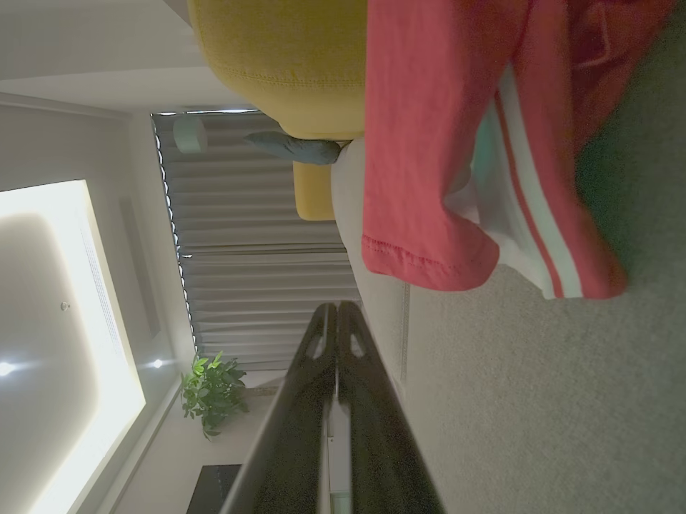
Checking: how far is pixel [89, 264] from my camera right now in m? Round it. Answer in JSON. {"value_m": 2.9}
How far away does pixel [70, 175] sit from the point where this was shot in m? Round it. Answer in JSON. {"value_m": 2.7}
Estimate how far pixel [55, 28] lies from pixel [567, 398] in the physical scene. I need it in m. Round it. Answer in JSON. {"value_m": 2.3}
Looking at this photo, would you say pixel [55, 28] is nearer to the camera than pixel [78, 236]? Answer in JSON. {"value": true}
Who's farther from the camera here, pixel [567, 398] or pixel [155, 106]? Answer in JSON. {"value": "pixel [155, 106]"}
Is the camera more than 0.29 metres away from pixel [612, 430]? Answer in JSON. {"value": false}
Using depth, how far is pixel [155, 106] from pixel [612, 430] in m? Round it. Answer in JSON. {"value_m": 3.8}
